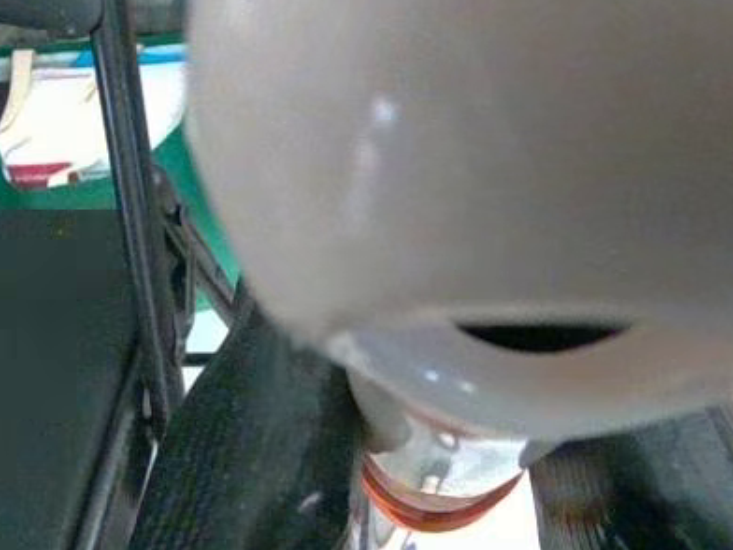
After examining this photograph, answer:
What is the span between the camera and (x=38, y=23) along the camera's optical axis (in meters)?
0.371

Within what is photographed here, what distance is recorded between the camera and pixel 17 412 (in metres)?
0.438

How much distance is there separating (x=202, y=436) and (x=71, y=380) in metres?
0.420

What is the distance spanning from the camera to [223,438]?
6.4 cm

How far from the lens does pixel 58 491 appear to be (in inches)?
16.10

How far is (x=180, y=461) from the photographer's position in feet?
0.209

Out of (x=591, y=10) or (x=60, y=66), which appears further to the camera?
(x=60, y=66)

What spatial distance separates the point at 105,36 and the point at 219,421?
34.9 cm

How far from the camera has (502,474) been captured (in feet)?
0.263

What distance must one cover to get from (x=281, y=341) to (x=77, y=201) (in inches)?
31.95

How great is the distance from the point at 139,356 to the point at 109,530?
0.331ft

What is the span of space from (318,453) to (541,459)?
2.5cm

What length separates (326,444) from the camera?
0.065 metres

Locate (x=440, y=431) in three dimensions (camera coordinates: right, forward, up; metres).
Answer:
(0.007, 0.073, -0.015)

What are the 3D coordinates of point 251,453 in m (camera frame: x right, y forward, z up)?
(-0.009, 0.063, -0.014)

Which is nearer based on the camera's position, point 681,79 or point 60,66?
point 681,79

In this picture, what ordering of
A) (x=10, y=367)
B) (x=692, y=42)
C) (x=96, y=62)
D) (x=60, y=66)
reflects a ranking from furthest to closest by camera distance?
1. (x=60, y=66)
2. (x=10, y=367)
3. (x=96, y=62)
4. (x=692, y=42)

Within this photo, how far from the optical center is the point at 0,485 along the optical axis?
16.17 inches

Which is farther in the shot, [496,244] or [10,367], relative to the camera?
[10,367]

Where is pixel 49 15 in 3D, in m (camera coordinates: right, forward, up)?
(-0.155, 0.367, 0.127)

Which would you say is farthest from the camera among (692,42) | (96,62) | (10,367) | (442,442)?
(10,367)

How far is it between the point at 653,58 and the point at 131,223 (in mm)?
389

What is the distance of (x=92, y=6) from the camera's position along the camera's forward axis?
14.23 inches
